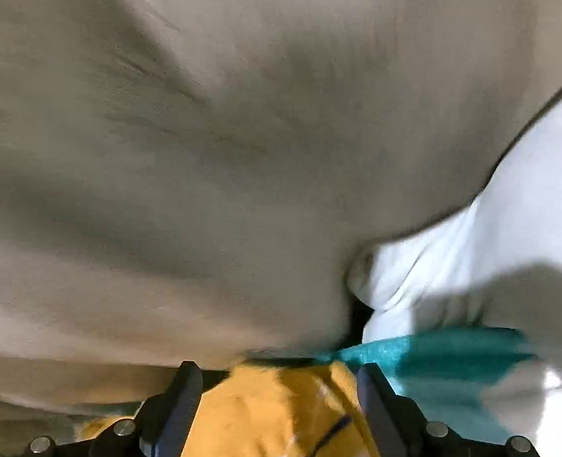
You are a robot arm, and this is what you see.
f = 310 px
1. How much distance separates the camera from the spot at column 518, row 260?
13.3 cm
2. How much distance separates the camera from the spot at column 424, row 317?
16.9 cm
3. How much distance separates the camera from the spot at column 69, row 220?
8.5 cm
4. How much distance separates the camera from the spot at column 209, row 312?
15.2 cm
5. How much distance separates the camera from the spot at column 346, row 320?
20.9 cm
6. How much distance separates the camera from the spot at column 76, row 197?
8.0 cm
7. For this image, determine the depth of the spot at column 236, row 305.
15.4 cm
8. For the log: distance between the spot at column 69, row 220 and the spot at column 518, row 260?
20.7 cm
